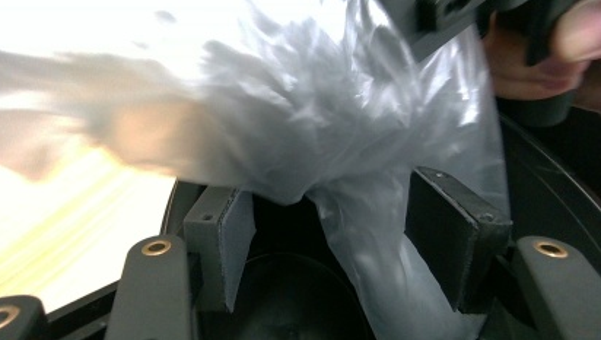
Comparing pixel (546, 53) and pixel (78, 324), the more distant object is pixel (546, 53).
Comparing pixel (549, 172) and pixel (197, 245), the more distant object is pixel (549, 172).
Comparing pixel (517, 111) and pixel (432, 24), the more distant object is pixel (517, 111).
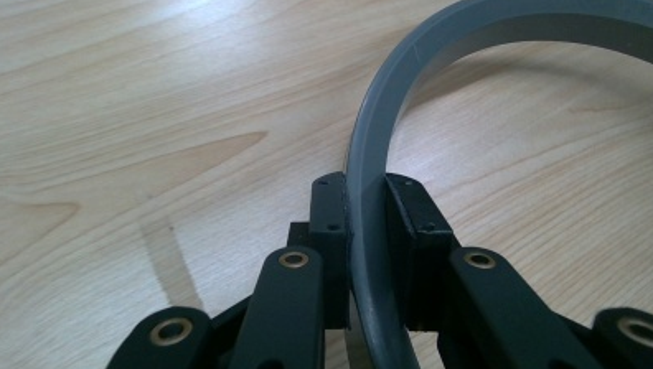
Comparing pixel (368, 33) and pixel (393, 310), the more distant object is pixel (368, 33).
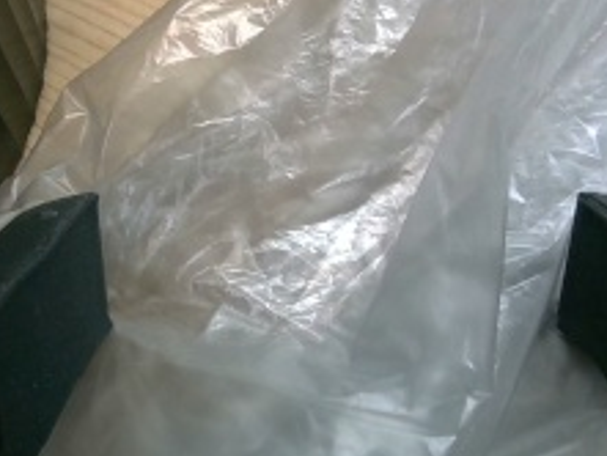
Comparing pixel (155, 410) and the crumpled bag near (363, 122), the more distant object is the crumpled bag near (363, 122).
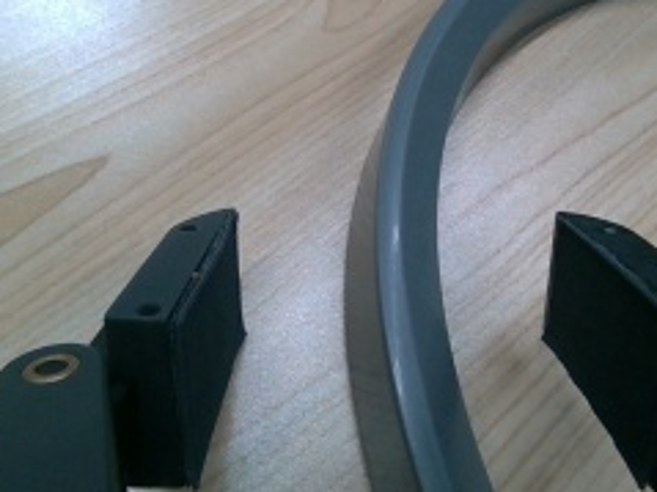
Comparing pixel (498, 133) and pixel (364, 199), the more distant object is pixel (498, 133).
